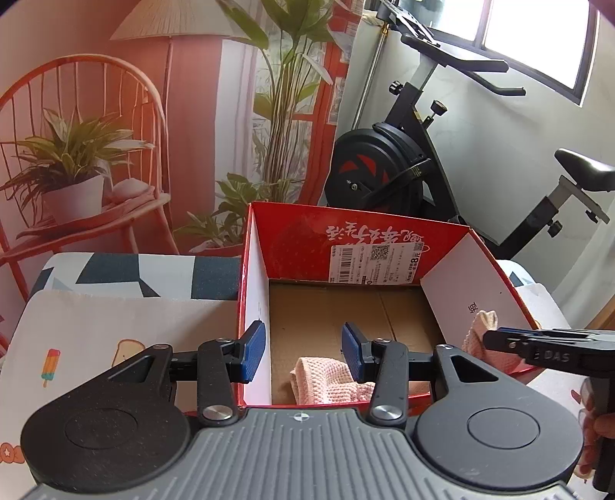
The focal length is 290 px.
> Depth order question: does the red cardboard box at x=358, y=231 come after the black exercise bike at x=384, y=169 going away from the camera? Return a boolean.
False
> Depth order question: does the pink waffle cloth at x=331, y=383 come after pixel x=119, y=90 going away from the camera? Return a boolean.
False
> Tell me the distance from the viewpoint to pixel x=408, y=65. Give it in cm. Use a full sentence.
The camera is separated from pixel x=408, y=65 by 98.9 centimeters.
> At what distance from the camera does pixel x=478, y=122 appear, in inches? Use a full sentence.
The range from the camera to pixel x=478, y=122 is 34.9 inches.
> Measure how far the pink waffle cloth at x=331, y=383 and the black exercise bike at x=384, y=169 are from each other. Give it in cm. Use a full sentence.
The vector from the pink waffle cloth at x=331, y=383 to the black exercise bike at x=384, y=169 has a length of 92.1 centimeters.
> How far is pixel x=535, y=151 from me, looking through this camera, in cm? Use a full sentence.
Along the camera's viewing axis, pixel x=535, y=151 is 73.5 centimeters out.
